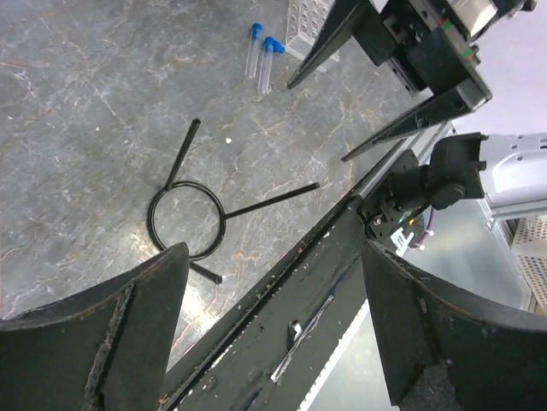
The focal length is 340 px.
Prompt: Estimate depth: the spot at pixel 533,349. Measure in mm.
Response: 50 millimeters.

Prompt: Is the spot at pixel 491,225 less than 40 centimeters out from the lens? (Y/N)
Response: N

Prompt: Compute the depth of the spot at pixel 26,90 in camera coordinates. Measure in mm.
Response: About 278 millimeters from the camera.

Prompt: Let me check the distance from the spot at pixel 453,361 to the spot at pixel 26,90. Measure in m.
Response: Around 0.349 meters, point to point.

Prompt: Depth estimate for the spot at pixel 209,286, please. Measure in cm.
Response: Maybe 34.2 centimeters.

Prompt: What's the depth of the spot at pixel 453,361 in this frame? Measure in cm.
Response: I'd say 7.1 centimeters.

